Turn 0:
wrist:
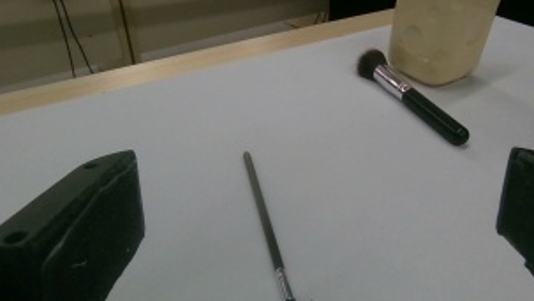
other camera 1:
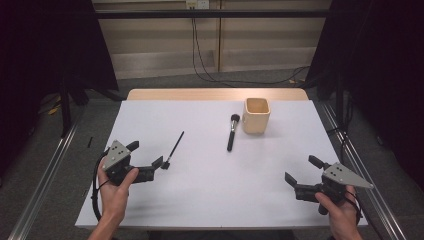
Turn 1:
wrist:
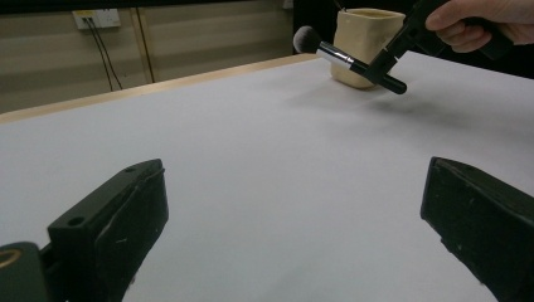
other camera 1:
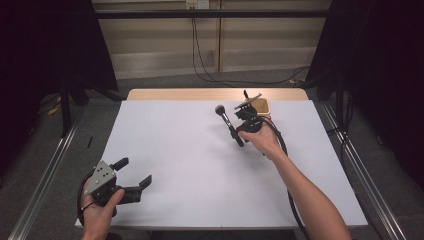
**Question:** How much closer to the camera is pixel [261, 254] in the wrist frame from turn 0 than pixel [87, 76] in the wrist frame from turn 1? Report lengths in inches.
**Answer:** 41.0 in

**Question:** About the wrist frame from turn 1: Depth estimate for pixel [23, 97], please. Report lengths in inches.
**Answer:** Around 45.9 in

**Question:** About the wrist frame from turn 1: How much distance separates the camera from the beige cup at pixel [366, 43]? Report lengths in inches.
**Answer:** Around 15.9 in

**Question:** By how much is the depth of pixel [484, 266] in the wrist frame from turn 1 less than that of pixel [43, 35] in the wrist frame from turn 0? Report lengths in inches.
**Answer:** 48.2 in

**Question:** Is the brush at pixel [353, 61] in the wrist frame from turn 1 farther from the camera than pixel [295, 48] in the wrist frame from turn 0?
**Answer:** No

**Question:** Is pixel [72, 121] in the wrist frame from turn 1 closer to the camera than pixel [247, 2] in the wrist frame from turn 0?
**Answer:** Yes

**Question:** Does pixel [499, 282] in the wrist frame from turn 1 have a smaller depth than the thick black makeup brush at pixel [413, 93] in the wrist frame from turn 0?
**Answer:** Yes

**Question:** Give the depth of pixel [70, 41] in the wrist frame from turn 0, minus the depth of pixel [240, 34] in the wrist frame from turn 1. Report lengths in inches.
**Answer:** -13.0 in

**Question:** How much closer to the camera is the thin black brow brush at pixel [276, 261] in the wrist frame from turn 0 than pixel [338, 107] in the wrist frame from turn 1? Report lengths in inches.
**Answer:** 6.4 in

